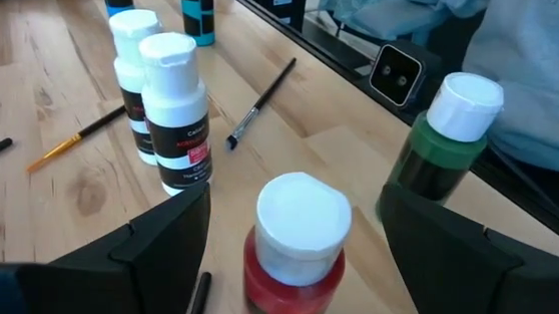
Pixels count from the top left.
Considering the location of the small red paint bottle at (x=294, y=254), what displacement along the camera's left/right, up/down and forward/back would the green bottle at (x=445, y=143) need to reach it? Left by 76 mm, down by 29 mm, back by 68 mm
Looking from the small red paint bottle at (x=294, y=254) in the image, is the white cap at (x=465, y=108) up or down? Up
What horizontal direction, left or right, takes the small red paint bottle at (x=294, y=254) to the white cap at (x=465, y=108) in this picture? Right
